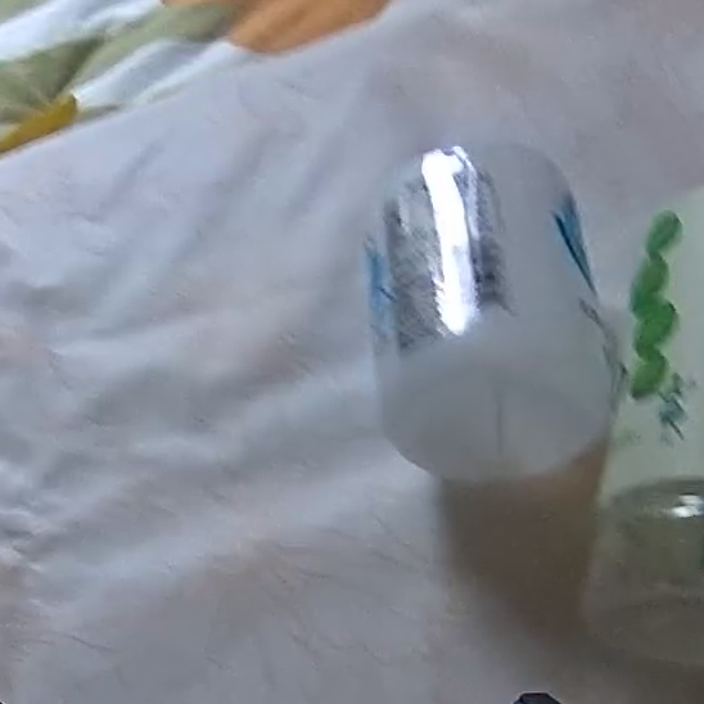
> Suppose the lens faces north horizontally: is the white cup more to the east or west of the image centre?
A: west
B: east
B
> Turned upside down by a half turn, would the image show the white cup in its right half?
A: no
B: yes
A
